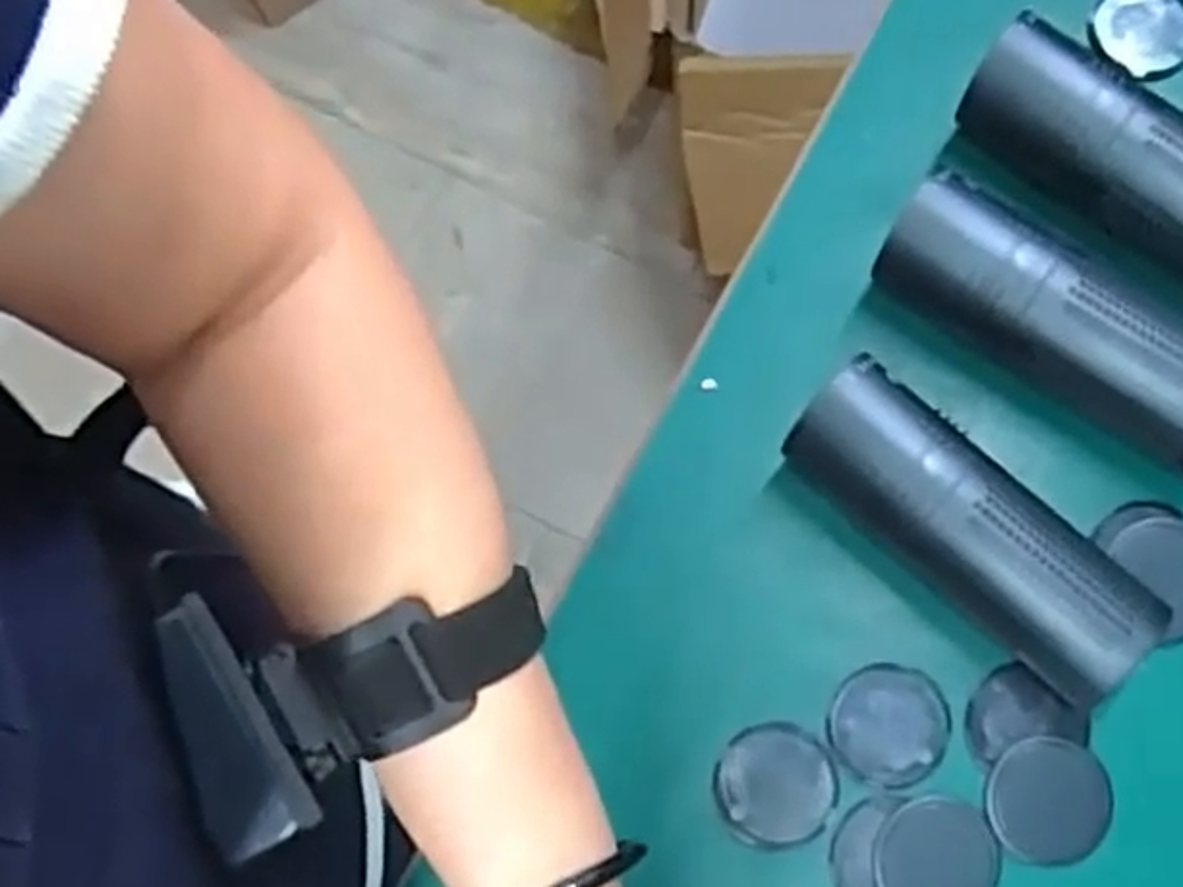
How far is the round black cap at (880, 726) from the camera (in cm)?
52.3
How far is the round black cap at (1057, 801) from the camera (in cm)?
51.4
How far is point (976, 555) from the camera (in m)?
0.491
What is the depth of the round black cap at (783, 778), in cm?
51.5
